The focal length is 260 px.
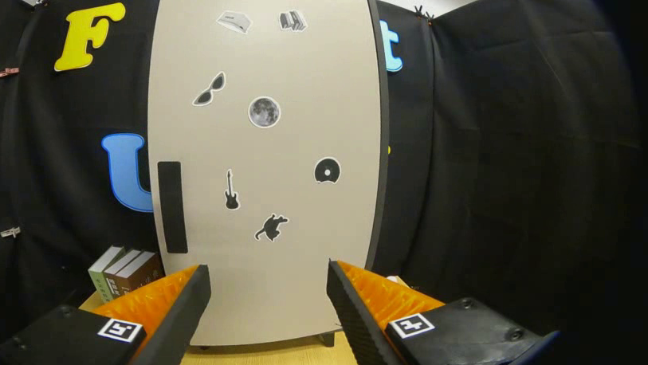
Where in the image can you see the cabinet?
[264,163]

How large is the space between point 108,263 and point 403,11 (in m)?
1.721

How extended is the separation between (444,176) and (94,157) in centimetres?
153.8

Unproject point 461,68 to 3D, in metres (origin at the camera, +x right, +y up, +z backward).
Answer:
(0.722, 0.598, -1.052)

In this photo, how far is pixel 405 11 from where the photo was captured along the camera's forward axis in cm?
108.3

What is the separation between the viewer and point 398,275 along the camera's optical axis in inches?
63.21

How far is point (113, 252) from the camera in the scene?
47.9 centimetres

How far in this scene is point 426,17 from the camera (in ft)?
3.724

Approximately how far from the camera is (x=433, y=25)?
1132 millimetres

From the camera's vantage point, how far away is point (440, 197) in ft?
4.389

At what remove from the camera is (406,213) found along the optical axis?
4.637ft

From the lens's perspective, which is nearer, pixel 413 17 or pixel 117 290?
pixel 117 290

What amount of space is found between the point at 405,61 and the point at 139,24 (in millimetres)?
1183

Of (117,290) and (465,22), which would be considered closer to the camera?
(117,290)

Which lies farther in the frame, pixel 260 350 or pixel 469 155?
pixel 469 155

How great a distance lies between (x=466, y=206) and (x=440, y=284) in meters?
0.547

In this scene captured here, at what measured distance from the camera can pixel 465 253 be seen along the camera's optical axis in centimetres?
114.4

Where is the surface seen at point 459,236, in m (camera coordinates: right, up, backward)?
(0.713, -0.327, -1.203)
